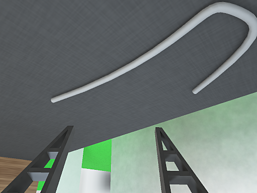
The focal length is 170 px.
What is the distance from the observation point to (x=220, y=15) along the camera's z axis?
13.0cm

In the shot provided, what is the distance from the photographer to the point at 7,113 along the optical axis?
0.859 ft

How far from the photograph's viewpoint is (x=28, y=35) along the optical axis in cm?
14.1

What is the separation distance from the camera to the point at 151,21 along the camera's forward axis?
13.2 centimetres

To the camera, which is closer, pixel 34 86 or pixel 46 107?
pixel 34 86

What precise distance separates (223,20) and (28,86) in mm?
215

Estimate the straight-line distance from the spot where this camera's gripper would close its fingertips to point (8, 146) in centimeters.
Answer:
43.8

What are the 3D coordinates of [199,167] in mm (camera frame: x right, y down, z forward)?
(241, 241, 562)

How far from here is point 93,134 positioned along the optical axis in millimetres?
355

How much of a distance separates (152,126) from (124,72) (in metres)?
0.616

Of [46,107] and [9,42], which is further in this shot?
[46,107]

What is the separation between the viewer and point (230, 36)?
0.147 m

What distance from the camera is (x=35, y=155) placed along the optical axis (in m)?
0.495

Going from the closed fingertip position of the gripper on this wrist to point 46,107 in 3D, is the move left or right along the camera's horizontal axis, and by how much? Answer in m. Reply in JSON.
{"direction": "left", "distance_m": 0.115}

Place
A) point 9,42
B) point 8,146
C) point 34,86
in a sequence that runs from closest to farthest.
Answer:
1. point 9,42
2. point 34,86
3. point 8,146

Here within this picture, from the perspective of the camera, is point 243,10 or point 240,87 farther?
point 240,87

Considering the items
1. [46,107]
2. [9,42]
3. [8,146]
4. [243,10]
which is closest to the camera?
[243,10]

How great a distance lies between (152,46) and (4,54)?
14.0 centimetres

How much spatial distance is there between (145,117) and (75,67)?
156 mm

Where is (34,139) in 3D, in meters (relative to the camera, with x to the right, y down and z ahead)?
(-0.211, 0.098, 0.373)

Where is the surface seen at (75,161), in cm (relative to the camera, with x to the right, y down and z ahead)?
(-82.8, 100.7, 256.9)

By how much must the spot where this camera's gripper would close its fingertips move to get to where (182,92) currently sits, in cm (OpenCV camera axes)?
(8.1, -2.6, 11.8)

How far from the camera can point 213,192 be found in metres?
0.510

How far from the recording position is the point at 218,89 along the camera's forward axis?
0.218 m

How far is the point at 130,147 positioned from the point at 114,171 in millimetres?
143

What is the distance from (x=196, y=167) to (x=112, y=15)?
1.936 ft

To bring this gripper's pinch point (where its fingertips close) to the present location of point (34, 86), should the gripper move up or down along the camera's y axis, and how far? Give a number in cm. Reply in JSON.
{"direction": "up", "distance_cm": 3.2}
